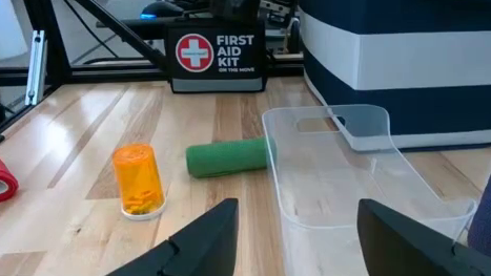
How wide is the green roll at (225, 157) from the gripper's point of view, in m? 0.039 m
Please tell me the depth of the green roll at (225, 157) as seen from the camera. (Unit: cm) 40.1 cm
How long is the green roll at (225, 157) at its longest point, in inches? 3.8 in
